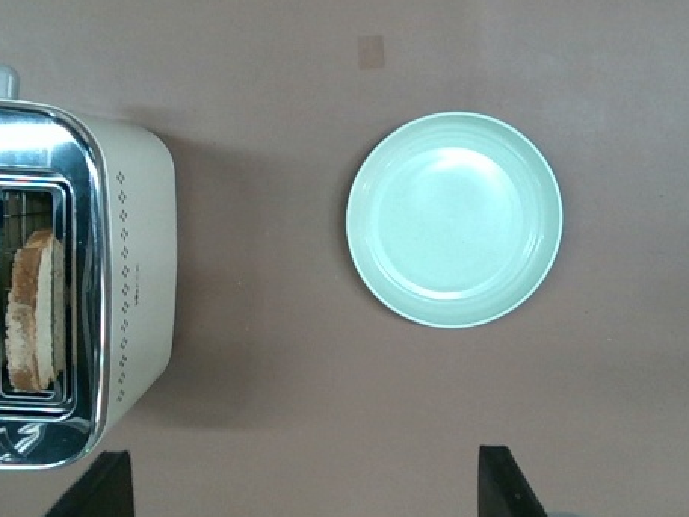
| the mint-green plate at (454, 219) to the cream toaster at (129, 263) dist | 29.1 centimeters. |
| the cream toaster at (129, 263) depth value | 42.1 centimeters. |
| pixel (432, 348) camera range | 57.4 centimeters. |
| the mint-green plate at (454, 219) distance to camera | 54.9 centimeters. |
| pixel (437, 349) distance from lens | 57.5 centimeters. |
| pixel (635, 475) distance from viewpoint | 59.5 centimeters. |
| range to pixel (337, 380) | 57.8 centimeters. |
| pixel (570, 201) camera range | 55.6 centimeters. |
